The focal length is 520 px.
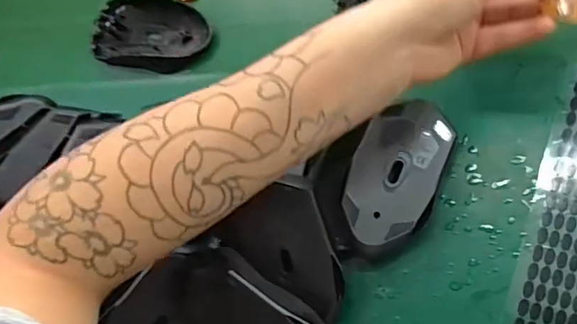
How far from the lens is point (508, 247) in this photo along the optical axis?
12.91 inches

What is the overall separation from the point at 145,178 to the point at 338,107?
0.337 ft

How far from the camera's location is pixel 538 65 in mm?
362

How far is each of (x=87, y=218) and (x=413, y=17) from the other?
0.621 feet

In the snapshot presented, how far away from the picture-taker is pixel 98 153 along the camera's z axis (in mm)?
280

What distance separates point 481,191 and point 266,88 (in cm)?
17.2

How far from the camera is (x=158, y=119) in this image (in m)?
0.284

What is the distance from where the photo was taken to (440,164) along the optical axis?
1.122ft

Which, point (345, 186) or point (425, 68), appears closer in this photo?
point (425, 68)

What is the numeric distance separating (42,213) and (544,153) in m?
0.300

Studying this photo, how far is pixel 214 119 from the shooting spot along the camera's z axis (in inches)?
10.94

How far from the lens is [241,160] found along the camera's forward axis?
281mm

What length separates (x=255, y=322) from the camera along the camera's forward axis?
1.098 ft

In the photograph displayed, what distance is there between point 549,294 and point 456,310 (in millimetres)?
62

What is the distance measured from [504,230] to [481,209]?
0.072 feet

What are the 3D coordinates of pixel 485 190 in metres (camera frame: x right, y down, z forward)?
(0.139, 0.020, 0.346)

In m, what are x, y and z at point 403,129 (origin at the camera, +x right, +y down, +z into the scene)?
(0.081, -0.023, 0.351)

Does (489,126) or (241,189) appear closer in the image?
(241,189)

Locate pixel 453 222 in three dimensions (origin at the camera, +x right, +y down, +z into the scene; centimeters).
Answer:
(11.6, 4.2, 34.8)

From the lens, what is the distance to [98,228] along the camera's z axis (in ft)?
0.902
